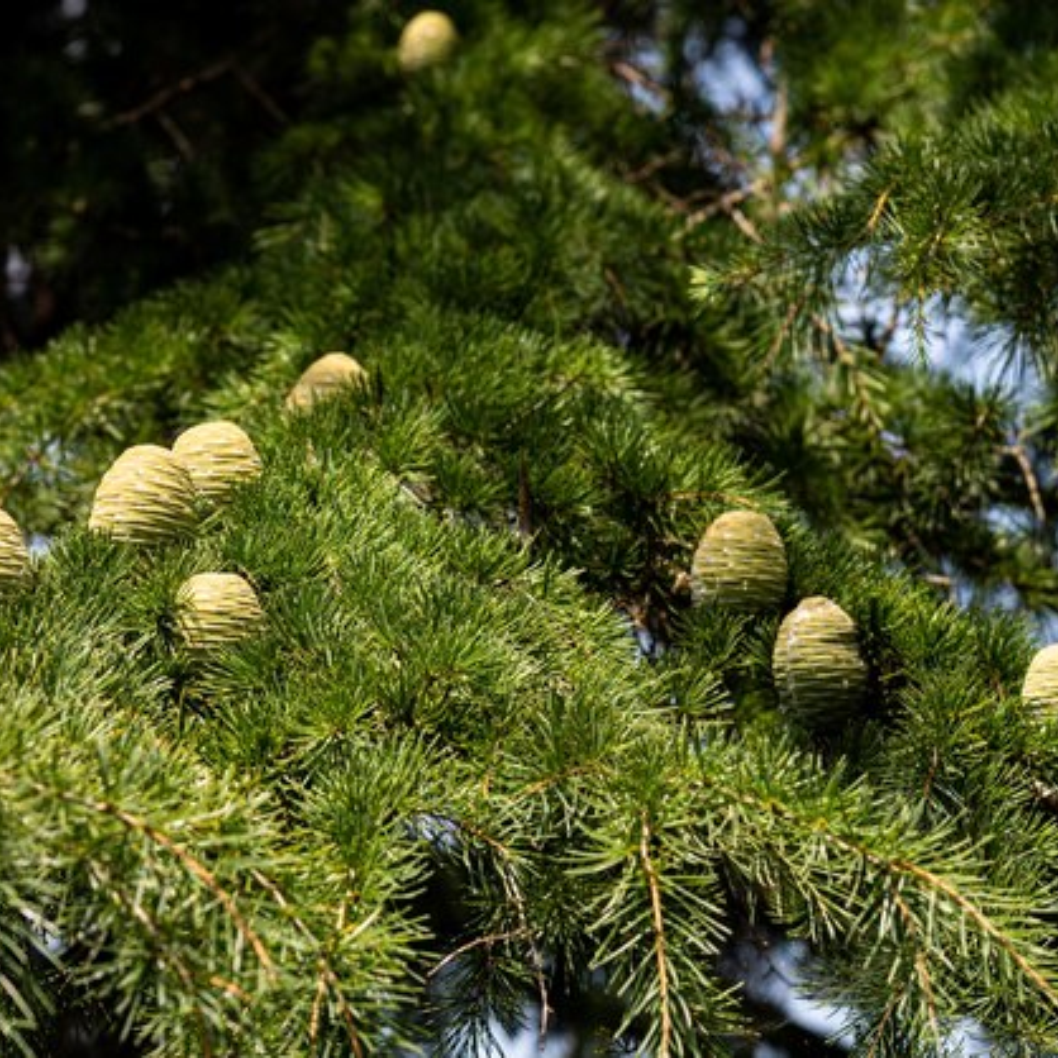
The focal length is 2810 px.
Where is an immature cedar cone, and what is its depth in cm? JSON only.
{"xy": [818, 664], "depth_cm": 164.7}
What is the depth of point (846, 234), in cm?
190.0
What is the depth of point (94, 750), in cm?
138.5
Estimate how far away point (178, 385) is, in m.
2.115
